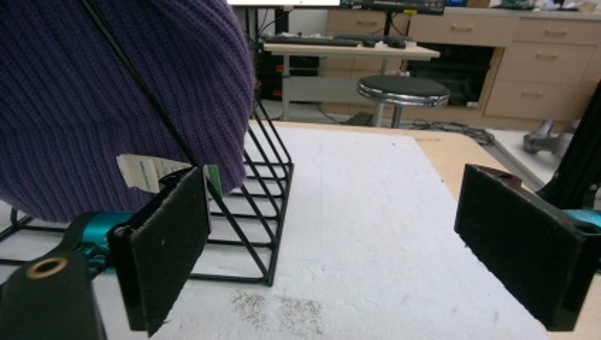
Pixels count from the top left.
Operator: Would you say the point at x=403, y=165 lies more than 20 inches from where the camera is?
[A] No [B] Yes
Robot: [A] No
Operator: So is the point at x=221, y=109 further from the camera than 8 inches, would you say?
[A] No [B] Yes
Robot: [A] No
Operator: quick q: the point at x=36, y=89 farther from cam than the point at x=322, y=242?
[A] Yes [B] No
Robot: [B] No
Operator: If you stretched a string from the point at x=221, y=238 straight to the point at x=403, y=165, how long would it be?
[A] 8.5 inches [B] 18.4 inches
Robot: [A] 8.5 inches
